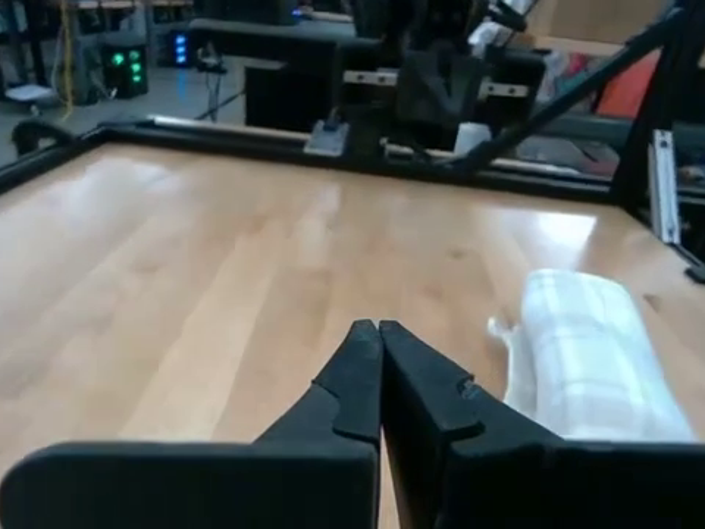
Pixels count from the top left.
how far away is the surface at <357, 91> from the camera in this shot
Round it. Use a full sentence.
Measured from the camera, the surface at <357, 91> is 45 centimeters away.
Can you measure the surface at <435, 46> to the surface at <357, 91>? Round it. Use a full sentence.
From the surface at <435, 46> to the surface at <357, 91> it is 8 centimeters.
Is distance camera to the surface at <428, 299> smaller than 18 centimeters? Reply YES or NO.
NO
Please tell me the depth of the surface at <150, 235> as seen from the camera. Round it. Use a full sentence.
Seen from the camera, the surface at <150, 235> lies at a depth of 43 centimeters.
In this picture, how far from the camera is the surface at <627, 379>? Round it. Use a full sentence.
The camera is separated from the surface at <627, 379> by 24 centimeters.
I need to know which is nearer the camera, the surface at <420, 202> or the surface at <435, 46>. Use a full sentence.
Checking the surface at <420, 202> against the surface at <435, 46>, the one with less depth is the surface at <435, 46>.
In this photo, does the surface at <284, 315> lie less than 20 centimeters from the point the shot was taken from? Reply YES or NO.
NO
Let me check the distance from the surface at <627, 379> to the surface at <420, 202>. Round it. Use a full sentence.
Going straight from the surface at <627, 379> to the surface at <420, 202> covers 38 centimeters.
